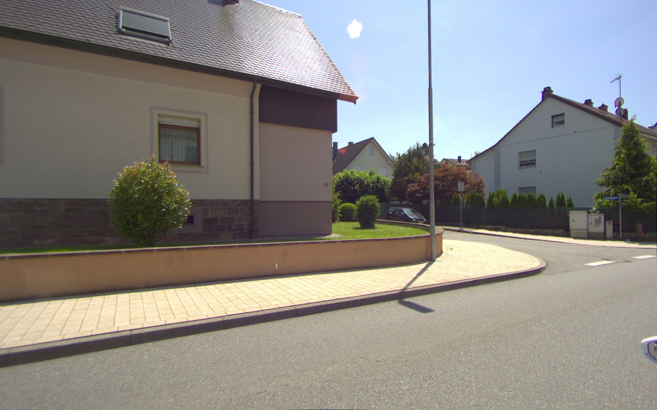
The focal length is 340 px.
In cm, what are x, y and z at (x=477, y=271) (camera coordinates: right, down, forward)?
(320, 135, 736)

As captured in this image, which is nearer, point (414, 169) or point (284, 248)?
point (284, 248)

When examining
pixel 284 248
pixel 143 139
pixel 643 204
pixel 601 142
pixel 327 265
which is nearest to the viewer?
pixel 284 248

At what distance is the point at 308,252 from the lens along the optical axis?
23.5 ft

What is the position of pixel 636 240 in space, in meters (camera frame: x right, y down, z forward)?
(15.57, 1.60, 17.19)

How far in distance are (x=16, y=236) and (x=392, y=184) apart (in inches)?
1075

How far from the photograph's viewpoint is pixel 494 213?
22.2 meters

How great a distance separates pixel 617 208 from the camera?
18817 mm

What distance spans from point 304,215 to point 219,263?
18.0 ft

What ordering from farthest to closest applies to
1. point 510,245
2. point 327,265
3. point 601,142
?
point 601,142, point 510,245, point 327,265

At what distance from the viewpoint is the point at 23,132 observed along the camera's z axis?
24.8 ft

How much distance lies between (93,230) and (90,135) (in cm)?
224

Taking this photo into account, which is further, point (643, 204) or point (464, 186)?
point (464, 186)

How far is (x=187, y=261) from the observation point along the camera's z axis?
595cm

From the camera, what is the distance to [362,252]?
793cm

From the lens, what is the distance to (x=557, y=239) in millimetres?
16939

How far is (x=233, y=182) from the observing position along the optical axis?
32.5 ft

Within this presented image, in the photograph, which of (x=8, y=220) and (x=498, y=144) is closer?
(x=8, y=220)

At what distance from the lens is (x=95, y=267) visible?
520 cm

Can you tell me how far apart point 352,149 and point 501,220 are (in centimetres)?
2868

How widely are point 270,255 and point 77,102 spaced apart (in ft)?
19.9

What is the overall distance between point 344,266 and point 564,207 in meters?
18.0

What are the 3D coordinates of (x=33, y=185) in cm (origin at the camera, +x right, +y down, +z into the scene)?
(-678, -48, 767)
